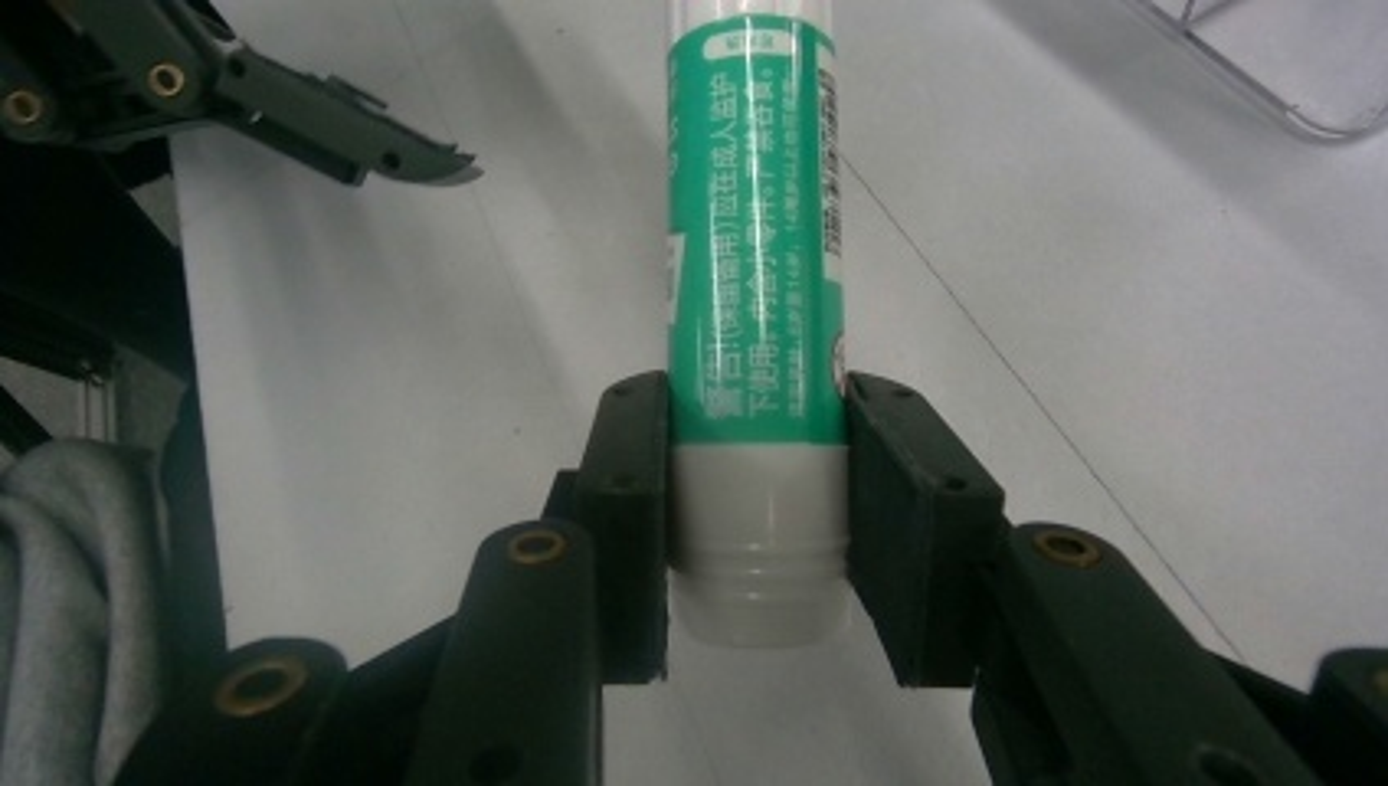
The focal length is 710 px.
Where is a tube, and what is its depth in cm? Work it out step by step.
Position in the image: (757, 466)
Edge pixels: (672, 323), (839, 321)
Size in pixels = √((839 - 672)² + (323 - 321)²) = 167 px
True size ≈ 1.9 cm
Depth = focal length · true size / size in pixels = 710 · 1.9 / 167 = 8.1 cm
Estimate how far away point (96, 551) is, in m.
0.29
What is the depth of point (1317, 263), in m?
0.14
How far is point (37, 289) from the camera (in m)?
0.37
